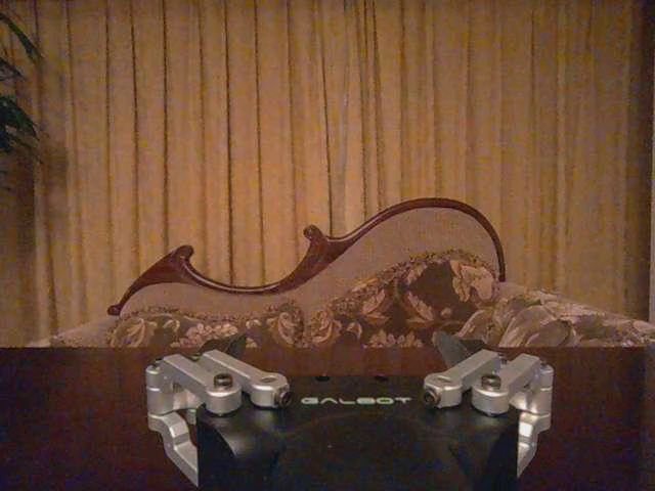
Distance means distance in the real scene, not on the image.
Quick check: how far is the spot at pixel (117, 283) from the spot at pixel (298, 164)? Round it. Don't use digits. Four feet
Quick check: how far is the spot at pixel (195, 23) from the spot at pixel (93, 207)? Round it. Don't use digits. Four feet
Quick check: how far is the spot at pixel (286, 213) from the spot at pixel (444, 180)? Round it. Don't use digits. Three feet
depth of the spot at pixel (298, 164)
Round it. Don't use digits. Seven feet
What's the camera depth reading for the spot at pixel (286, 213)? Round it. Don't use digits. Seven feet
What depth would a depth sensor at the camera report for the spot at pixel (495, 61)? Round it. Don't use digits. Seven feet
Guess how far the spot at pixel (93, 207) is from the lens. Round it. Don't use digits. Seven feet
